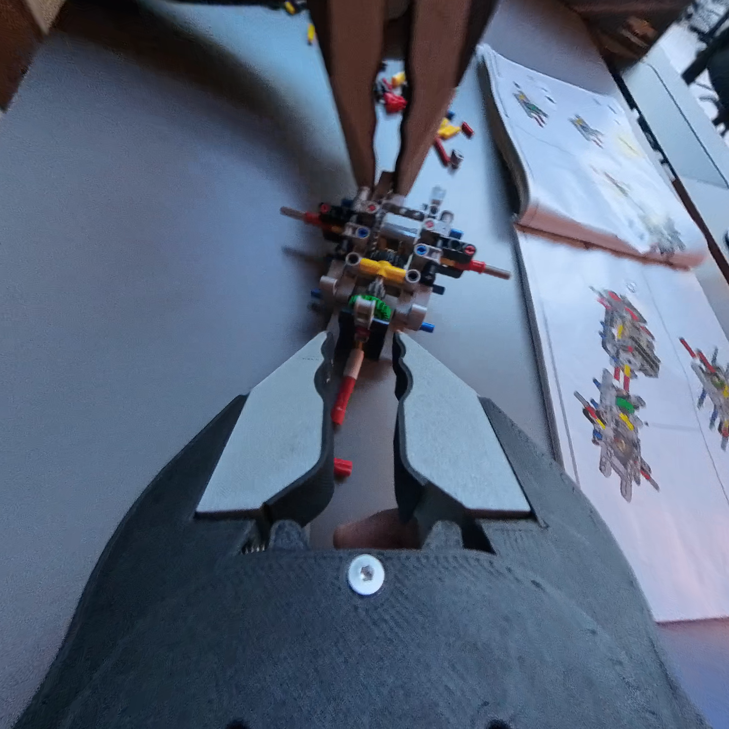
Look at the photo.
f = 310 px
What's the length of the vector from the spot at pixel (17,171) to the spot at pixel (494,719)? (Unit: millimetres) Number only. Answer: 278
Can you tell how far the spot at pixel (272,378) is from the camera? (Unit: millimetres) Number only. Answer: 102
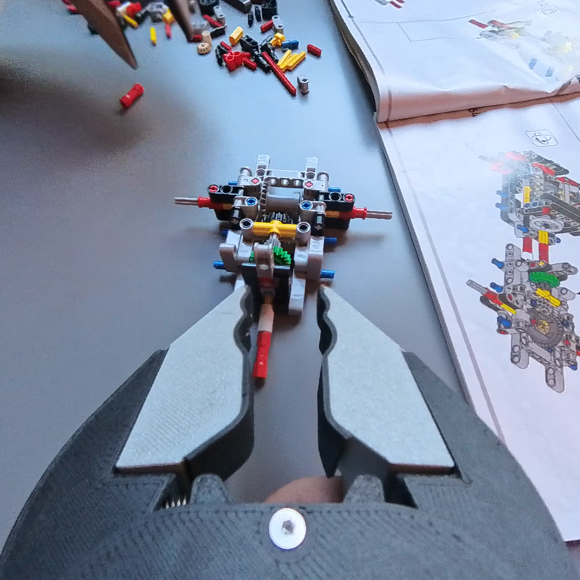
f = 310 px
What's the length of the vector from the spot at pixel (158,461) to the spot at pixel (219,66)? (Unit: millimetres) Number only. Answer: 335
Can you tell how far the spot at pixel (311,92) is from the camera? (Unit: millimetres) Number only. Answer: 269
